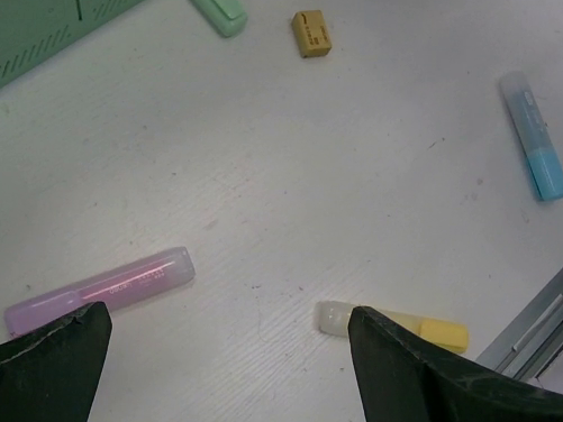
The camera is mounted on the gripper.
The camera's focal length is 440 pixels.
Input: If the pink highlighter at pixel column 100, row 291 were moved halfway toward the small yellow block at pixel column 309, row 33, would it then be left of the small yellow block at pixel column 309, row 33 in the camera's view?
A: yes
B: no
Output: A
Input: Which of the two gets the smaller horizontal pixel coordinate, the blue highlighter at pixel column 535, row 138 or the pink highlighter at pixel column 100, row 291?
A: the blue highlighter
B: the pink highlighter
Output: B
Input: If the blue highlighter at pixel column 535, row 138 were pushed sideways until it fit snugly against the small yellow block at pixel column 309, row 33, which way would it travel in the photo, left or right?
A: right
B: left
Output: B
